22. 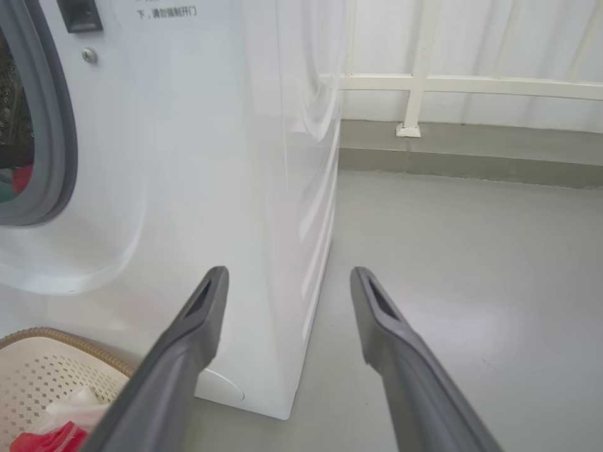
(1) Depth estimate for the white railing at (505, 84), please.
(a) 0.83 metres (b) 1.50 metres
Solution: (a) 0.83 metres
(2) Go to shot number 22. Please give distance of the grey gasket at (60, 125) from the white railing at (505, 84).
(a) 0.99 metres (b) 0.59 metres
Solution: (a) 0.99 metres
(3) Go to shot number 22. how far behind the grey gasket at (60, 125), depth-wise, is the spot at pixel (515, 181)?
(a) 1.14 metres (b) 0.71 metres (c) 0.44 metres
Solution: (b) 0.71 metres
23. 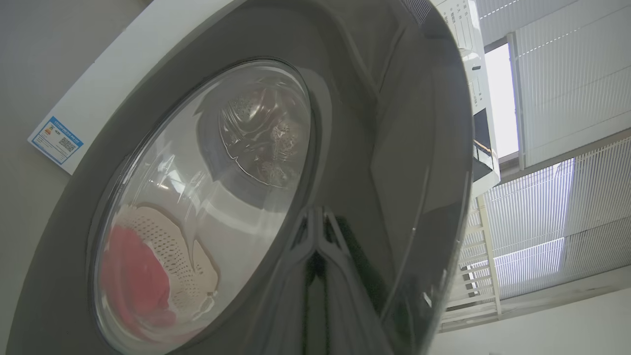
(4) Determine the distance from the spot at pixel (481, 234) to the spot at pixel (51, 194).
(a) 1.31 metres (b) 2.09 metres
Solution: (b) 2.09 metres
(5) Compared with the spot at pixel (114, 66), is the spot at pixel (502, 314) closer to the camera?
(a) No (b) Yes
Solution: (a) No
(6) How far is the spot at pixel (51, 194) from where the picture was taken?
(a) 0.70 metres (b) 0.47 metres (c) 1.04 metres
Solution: (b) 0.47 metres
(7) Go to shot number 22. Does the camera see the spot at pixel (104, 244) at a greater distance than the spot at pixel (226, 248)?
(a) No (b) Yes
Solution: (b) Yes
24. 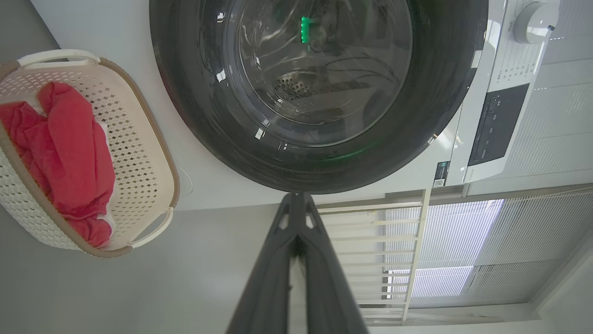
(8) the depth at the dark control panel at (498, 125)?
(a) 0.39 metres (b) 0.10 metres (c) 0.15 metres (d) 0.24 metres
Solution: (a) 0.39 metres
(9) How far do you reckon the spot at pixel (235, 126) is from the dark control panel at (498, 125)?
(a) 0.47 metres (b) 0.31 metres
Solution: (a) 0.47 metres
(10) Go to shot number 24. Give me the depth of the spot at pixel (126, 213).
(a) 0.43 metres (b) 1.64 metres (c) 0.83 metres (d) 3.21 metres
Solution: (a) 0.43 metres
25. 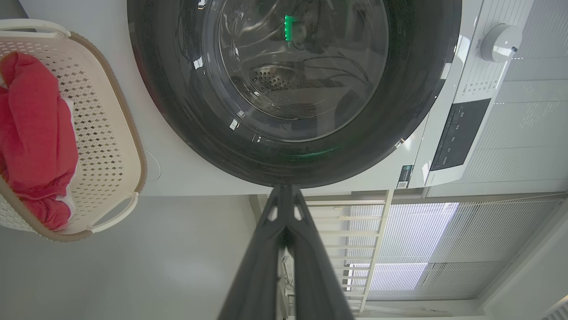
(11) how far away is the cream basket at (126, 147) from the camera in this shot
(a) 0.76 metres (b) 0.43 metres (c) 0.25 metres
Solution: (b) 0.43 metres
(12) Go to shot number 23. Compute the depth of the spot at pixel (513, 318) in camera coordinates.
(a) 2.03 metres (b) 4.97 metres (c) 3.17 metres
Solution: (a) 2.03 metres
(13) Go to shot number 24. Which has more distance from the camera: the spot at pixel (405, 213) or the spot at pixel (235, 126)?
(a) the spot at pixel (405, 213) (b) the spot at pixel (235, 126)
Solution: (a) the spot at pixel (405, 213)
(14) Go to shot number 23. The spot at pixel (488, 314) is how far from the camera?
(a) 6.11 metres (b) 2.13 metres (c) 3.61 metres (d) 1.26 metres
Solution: (b) 2.13 metres
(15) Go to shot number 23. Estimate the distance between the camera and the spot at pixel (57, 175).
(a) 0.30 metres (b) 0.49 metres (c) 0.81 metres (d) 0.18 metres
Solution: (b) 0.49 metres
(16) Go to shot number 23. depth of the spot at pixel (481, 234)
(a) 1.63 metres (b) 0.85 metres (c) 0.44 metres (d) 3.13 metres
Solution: (a) 1.63 metres
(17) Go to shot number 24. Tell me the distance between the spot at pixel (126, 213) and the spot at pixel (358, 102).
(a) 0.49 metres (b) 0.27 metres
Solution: (a) 0.49 metres
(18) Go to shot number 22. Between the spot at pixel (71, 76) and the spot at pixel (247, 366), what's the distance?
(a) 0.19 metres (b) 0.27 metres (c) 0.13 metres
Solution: (b) 0.27 metres
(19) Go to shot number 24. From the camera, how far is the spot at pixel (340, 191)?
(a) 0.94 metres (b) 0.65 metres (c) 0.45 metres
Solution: (c) 0.45 metres
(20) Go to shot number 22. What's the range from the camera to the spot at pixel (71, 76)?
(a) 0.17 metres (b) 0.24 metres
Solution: (a) 0.17 metres
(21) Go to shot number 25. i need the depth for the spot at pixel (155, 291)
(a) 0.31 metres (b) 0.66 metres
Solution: (b) 0.66 metres
